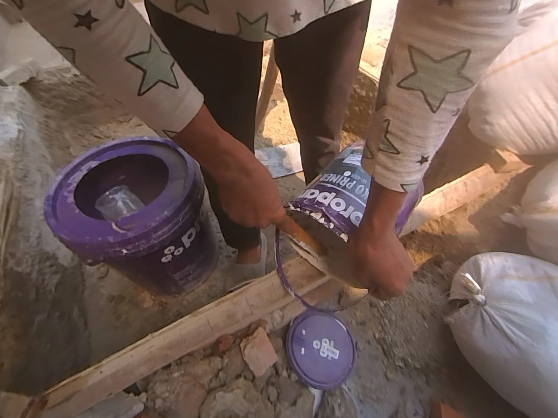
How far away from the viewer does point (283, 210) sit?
1.233 feet

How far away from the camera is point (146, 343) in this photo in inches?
17.02

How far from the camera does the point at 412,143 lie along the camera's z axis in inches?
9.78

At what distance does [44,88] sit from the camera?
101.6cm

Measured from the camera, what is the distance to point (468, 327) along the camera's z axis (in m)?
0.540

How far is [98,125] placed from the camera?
1195 mm

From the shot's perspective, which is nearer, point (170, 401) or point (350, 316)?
point (170, 401)

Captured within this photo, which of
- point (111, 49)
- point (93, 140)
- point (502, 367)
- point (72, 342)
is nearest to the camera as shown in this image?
point (111, 49)

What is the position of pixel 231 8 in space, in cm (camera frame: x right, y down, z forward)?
(-5.7, -24.1, 31.4)

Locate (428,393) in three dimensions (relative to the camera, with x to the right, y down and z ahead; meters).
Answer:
(0.347, 0.429, 0.605)

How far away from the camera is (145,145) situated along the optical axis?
0.626 m

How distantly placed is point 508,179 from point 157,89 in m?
0.817

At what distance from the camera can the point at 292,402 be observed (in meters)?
0.575

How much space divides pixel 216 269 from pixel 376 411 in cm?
55.6

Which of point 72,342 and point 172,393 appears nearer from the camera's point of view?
point 172,393

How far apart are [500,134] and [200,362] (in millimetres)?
862

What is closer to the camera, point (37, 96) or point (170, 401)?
point (170, 401)

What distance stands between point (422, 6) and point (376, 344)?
71.0 centimetres

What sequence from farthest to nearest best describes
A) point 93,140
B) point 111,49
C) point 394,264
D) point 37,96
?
point 93,140, point 37,96, point 394,264, point 111,49

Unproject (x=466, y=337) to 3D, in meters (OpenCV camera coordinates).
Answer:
(0.391, 0.269, 0.543)

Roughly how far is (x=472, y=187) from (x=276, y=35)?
0.580m

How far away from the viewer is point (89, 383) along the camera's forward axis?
15.72 inches

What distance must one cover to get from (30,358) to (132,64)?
1.989 feet
